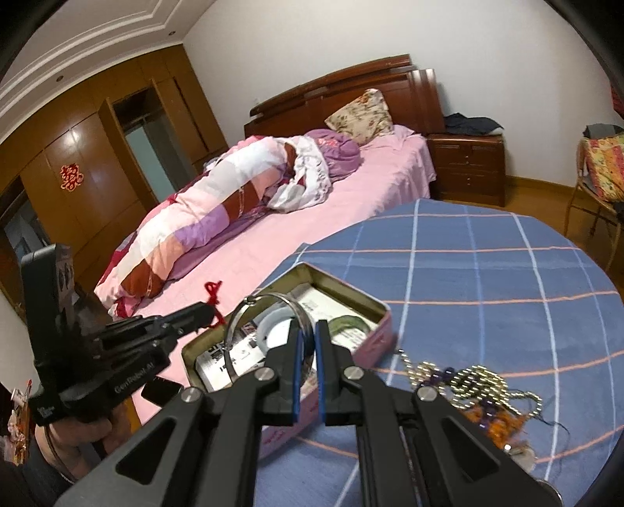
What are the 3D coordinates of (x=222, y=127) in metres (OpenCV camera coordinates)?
(-1.103, -1.875, 2.701)

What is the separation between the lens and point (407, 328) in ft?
0.766

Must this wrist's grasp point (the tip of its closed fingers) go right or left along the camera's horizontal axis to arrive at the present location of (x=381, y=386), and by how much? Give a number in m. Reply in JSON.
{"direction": "right", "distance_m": 0.024}

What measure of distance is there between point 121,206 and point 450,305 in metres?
2.893

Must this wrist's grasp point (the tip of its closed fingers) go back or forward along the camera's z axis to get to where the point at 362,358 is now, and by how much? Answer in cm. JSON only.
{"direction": "forward", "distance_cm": 6.8}

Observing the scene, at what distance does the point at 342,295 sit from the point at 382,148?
131.8 cm

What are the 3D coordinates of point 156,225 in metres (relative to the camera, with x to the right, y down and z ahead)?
(-0.600, -0.168, 0.827)

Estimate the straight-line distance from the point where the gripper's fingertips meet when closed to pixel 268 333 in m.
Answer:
0.170

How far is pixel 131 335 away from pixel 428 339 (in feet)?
0.913

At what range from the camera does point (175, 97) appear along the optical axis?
2.079m

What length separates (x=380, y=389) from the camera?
0.221 feet

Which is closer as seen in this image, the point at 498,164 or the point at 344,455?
the point at 344,455

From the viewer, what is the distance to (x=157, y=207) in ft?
3.034

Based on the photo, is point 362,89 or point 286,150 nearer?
point 286,150

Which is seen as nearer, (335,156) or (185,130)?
(335,156)

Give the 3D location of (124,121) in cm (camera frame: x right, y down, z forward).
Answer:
(-249.3, -201.5, 214.9)

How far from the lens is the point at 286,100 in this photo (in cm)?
183.9

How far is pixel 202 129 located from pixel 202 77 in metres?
0.798

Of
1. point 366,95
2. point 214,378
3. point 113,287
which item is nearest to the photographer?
point 214,378

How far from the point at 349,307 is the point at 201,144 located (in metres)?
3.104

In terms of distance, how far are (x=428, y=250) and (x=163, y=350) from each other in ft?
1.065

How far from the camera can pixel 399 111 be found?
1.297 metres

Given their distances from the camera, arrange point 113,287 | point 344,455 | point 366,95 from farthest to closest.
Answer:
point 366,95, point 113,287, point 344,455

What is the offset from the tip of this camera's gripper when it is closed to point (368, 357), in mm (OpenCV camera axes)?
(58, 48, 75)

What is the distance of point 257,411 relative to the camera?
62 mm

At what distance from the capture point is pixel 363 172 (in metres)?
1.055

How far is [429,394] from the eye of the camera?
0.061 m
